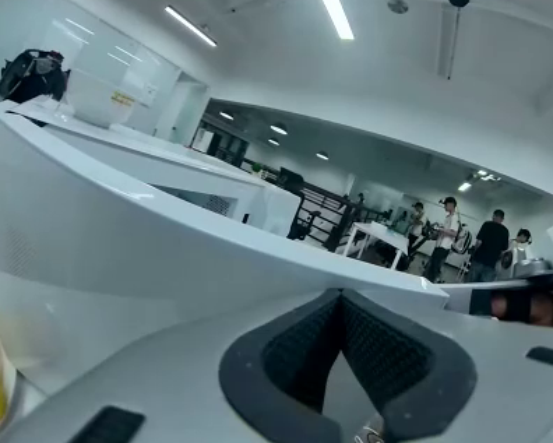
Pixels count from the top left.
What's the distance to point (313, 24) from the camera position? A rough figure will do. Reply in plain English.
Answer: It's roughly 2.6 m from the lens.
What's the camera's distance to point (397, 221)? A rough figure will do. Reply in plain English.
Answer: Approximately 4.0 m.
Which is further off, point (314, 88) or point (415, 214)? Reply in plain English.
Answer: Point (415, 214) is the farther one.
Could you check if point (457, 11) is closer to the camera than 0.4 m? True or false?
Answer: False
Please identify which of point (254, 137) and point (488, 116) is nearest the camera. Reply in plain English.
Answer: Going with point (488, 116).
